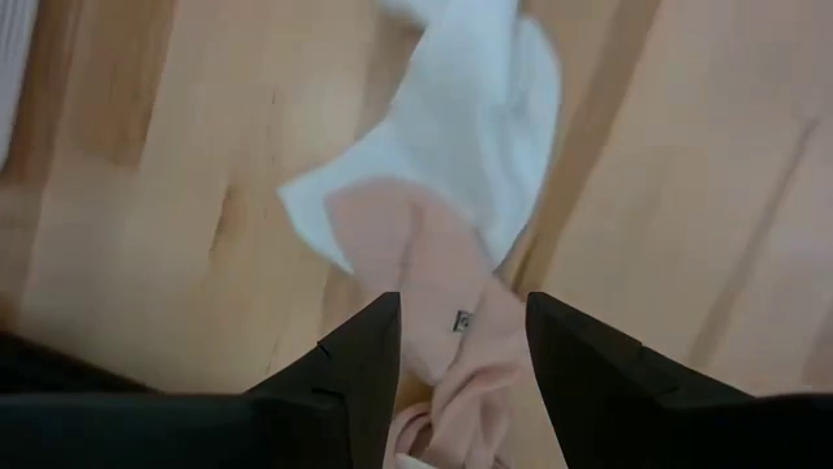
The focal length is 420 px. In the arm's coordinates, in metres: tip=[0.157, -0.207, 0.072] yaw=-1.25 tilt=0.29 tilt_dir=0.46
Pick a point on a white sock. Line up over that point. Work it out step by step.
White sock: pixel (482, 117)
Going straight down, the gripper lands at: (452, 275)
Gap right in the picture ≈ 0.011 m
Gap up in the picture ≈ 0.061 m
Picture right, in the arm's axes = (cos(yaw), sin(yaw)) = (cos(-1.25), sin(-1.25)) = (0.315, -0.949)
Picture up, in the arm's axes = (-sin(yaw), cos(yaw)) = (0.949, 0.315)
Move = gap right × picture right + gap up × picture up = 0.011 × (0.315, -0.949) + 0.061 × (0.949, 0.315) = (0.061, 0.009) m
New position = tip + move = (0.157, -0.207) + (0.061, 0.009) = (0.218, -0.198) m
Distance to move = √(0.061² + 0.009²) = 0.062 m
Already lined up (within 0.02 m)? 0.062 ≥ 0.02, so no
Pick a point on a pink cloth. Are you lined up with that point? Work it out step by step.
Pink cloth: pixel (448, 325)
Going straight down, the gripper lands at: (452, 275)
Gap right in the picture ≈ -0.002 m
Gap up in the picture ≈ -0.021 m
Picture right, in the arm's axes = (cos(yaw), sin(yaw)) = (cos(-1.25), sin(-1.25)) = (0.315, -0.949)
Picture up, in the arm's axes = (-sin(yaw), cos(yaw)) = (0.949, 0.315)
Move = gap right × picture right + gap up × picture up = -0.002 × (0.315, -0.949) + (-0.021) × (0.949, 0.315) = (-0.021, -0.005) m
New position = tip + move = (0.157, -0.207) + (-0.021, -0.005) = (0.136, -0.212) m
Distance to move = √((-0.021)² + (-0.005)²) = 0.022 m
Lined up (within 0.02 m)? 0.022 ≥ 0.02, so no
